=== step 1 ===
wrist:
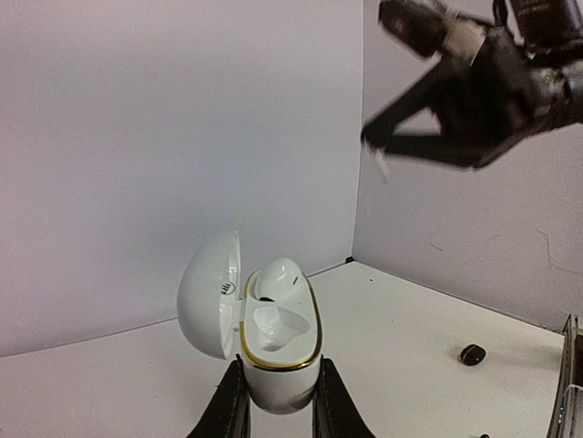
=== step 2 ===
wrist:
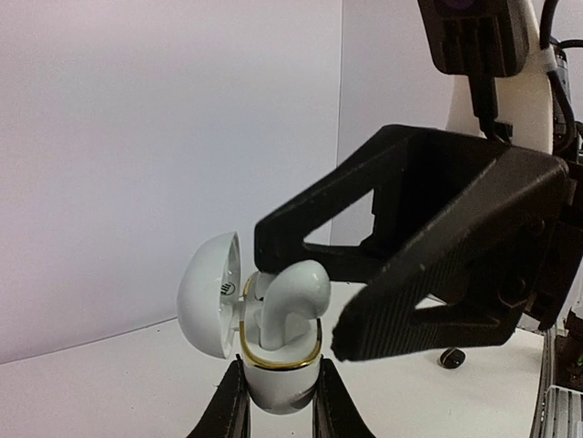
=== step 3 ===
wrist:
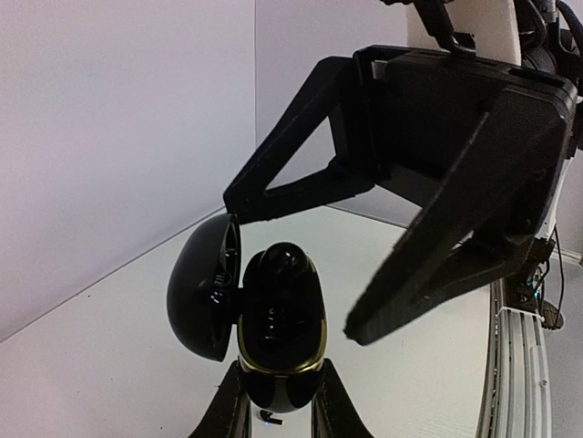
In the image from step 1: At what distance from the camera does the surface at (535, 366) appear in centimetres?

42

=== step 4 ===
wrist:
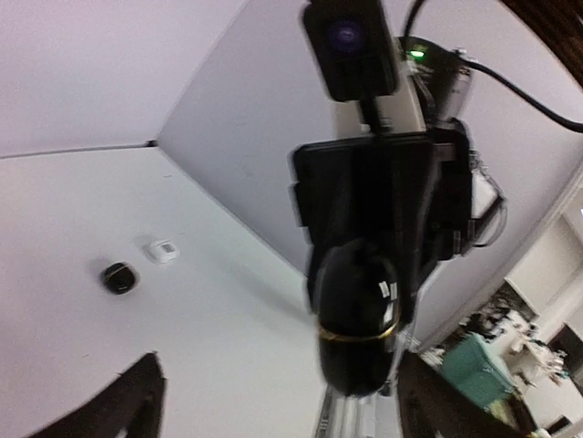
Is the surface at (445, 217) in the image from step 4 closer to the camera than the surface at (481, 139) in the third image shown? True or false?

false

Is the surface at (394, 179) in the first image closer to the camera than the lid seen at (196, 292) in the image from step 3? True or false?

false

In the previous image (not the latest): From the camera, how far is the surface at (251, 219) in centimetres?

12

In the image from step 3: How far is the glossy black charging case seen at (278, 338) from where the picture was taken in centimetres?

8

